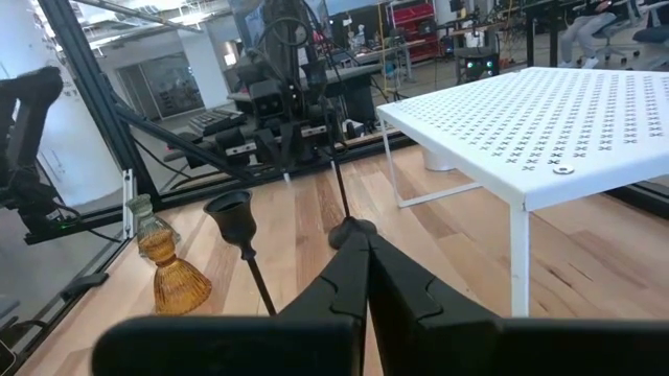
Input: How far is the black holder @ (228, 208) displaced sideways from the gripper fingers? I need it in cm. No need to be exact.
Output: 8 cm to the left
Input: What advance is still needed to bring the fingertips level with the black holder @ (228, 208)? I need it in cm. No need to be exact.
Output: about 10 cm
